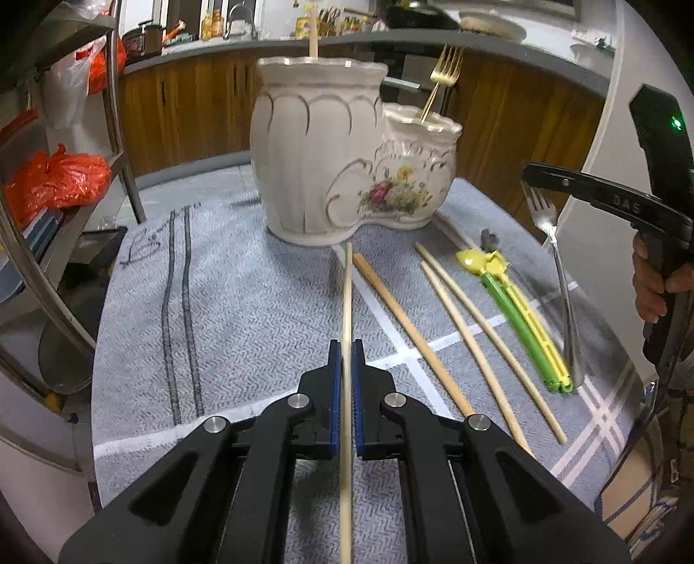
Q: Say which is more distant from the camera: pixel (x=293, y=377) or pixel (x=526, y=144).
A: pixel (x=526, y=144)
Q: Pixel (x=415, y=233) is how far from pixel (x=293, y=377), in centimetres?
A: 16.6 cm
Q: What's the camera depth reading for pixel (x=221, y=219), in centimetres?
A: 20.8 cm
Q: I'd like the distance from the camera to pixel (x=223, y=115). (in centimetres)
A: 116.1 cm
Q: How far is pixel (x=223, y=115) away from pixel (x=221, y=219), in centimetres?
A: 142.0 cm
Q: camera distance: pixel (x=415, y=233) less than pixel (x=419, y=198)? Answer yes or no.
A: no
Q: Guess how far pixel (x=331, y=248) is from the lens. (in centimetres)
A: 20.3 cm
